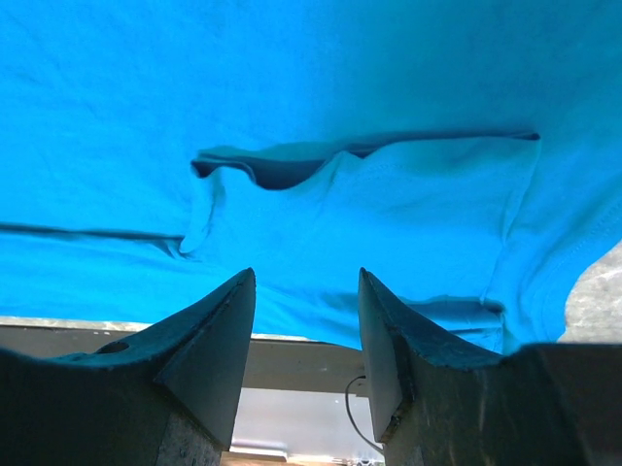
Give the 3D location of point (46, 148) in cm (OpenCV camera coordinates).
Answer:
(-13.3, -4.1, 18.5)

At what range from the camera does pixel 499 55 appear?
0.444 ft

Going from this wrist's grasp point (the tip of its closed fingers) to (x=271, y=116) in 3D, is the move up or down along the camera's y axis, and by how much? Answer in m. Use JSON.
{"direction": "up", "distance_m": 0.067}

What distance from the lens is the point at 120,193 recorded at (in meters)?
0.21

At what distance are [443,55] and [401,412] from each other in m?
0.12

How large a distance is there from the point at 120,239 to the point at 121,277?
0.05m

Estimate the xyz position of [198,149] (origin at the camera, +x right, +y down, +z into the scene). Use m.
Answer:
(-0.056, -0.039, 0.179)

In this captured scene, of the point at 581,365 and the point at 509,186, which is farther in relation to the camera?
the point at 509,186

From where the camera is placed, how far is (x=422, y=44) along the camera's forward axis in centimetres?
13.5

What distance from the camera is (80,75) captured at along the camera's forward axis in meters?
0.15

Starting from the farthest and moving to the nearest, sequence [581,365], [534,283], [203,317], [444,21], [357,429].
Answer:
[357,429] > [534,283] > [444,21] > [203,317] > [581,365]

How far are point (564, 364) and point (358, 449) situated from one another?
0.69m

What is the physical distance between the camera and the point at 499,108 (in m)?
0.15

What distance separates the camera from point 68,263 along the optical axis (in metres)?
0.26

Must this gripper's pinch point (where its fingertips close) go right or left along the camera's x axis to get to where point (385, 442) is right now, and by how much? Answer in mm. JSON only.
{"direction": "right", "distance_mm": 21}

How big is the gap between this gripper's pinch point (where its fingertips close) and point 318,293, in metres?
0.12

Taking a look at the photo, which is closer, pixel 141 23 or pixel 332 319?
pixel 141 23

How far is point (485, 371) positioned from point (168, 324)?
74 mm

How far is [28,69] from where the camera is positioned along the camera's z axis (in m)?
0.15

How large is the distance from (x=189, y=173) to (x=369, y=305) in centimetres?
12.4

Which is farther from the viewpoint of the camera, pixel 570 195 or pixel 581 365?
pixel 570 195

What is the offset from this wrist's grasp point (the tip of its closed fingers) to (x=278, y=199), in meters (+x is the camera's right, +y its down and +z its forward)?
(-0.015, -0.034, 0.041)

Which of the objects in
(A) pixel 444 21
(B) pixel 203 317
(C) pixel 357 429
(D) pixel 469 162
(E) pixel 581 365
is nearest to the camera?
(E) pixel 581 365

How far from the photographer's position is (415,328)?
0.09 metres

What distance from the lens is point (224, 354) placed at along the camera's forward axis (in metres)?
0.10

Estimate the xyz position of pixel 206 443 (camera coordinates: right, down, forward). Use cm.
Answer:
(-2.6, 4.9, 8.8)
